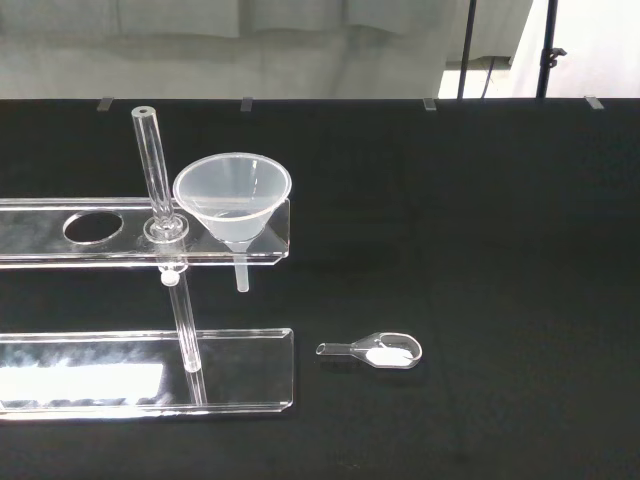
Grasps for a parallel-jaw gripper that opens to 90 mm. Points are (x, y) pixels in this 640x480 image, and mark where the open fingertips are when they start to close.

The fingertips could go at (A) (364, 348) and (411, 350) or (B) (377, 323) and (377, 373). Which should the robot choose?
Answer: B

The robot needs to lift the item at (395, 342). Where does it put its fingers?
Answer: [[387, 374], [396, 327]]

